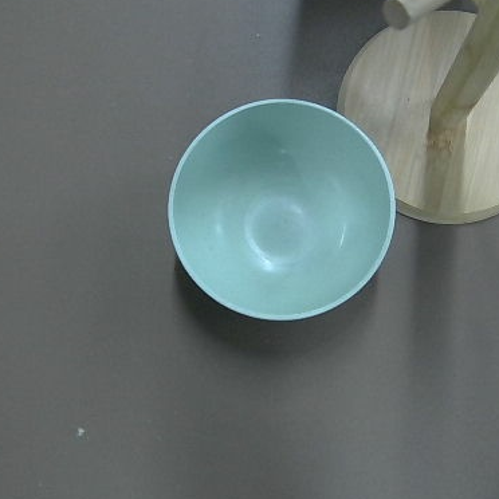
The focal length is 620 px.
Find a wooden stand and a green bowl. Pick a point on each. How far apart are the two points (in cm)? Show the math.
Wooden stand: pixel (450, 90), depth: about 36.6 cm
Green bowl: pixel (283, 196), depth: about 41.4 cm
Gap across the image: about 11.5 cm
Depth gap = 41.4 - 36.6 = 4.8 cm
Straight-line distance = sqrt(gap across the image^2 + depth gap^2) = sqrt(11.5^2 + 4.8^2) = 12.5 cm
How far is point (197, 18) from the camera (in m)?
0.45
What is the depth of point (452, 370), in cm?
40.1
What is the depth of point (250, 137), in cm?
39.5
